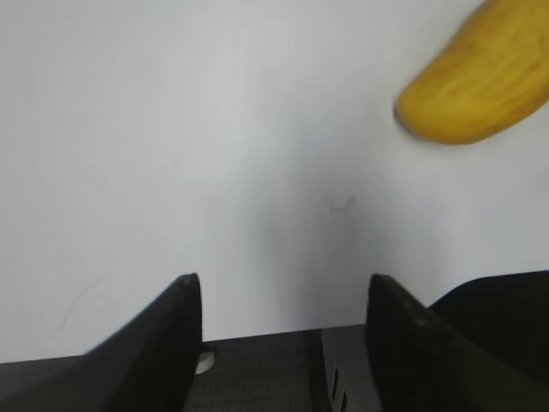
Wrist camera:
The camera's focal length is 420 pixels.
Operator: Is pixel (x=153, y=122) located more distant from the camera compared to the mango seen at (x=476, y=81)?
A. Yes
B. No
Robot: A
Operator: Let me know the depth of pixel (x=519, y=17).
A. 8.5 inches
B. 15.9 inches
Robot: A
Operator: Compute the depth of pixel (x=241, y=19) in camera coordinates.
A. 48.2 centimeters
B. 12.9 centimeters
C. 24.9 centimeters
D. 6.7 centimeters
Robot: C
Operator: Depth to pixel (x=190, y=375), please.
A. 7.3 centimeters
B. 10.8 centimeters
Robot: B
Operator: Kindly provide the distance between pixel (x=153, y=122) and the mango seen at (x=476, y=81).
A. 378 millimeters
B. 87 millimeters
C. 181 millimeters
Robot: C
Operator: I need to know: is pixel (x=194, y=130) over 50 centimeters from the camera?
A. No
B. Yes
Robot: A
